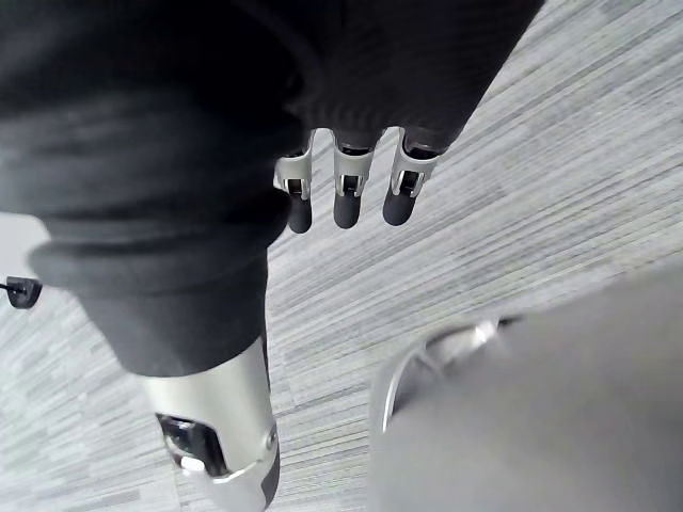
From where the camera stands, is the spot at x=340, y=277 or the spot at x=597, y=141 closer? the spot at x=597, y=141
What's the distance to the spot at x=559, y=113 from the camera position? roughly 48.0 cm
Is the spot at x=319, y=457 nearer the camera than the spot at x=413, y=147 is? no
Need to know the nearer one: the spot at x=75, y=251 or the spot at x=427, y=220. the spot at x=75, y=251
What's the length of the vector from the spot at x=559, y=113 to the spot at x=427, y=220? roughly 24.3 cm
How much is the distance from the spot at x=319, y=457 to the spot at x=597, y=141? roughly 71.1 cm
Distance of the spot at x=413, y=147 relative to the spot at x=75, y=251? roughly 11.3 cm
